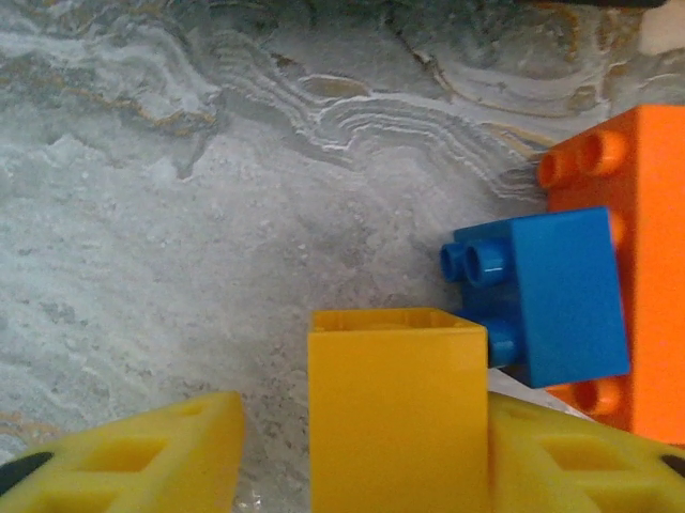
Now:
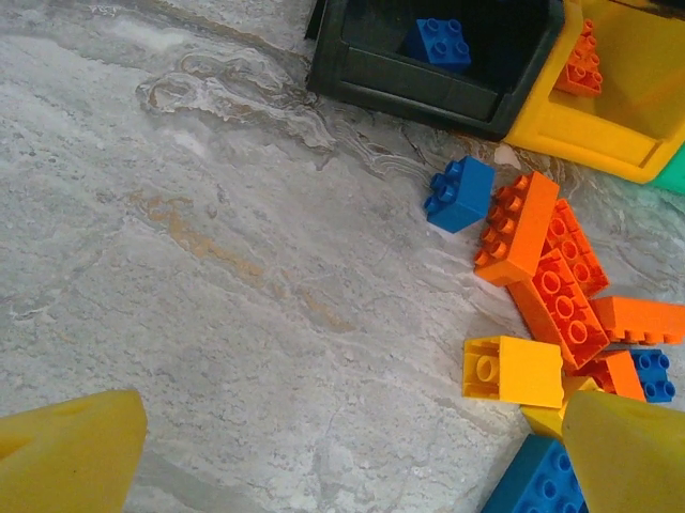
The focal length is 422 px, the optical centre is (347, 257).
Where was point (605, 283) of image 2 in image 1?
out of view
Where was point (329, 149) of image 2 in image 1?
[203, 116]
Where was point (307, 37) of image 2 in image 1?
out of view
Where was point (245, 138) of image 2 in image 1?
[0, 134]
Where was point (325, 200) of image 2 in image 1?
[207, 247]
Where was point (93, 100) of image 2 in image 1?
out of view
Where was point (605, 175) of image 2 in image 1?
out of view
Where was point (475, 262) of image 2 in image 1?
hidden
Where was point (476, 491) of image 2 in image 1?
out of view
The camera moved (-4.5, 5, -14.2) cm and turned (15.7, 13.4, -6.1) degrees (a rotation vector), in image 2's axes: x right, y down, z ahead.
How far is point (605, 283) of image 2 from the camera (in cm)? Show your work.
In image 1: out of view, so can't triangulate
Depth ~ 26.6 cm
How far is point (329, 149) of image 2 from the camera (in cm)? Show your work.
In image 1: (203, 116)
Lens distortion: small
Corrected for the turn = (203, 116) rotated by (-15.7, -13.4, 6.1) degrees = (105, 208)
Shift in x = 105 - 329 = -224 px
Pixels from centre = 105 - 347 = -242 px
Depth = (focal length * move right - pixels from centre * move ahead) / shift = (422 * (-4.5) - (-242) * (-14.2)) / (-224) = (-1899 - 3436.4) / (-224) = -5335.4 / (-224) = 23.8 cm
